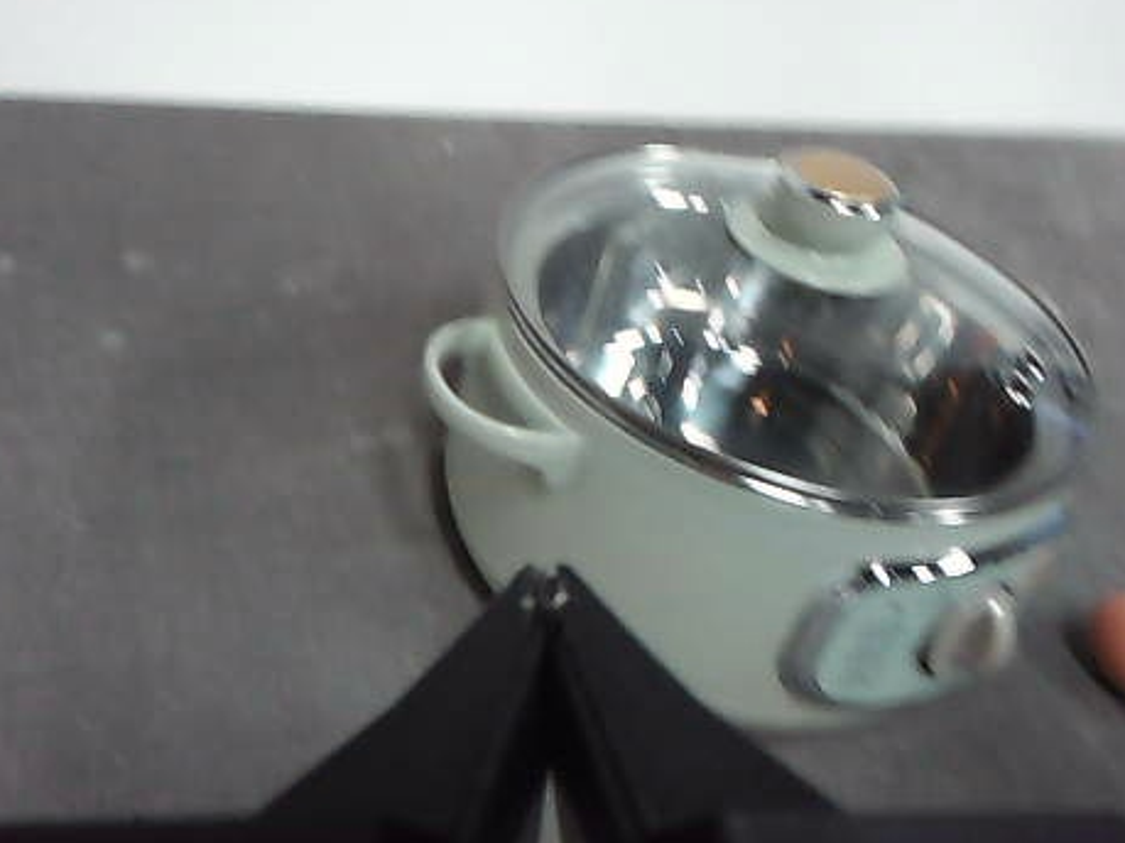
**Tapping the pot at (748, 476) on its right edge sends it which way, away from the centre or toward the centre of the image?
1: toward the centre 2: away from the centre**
1

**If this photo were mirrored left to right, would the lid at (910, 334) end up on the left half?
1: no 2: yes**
2

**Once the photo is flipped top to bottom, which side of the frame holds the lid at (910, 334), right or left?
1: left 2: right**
2

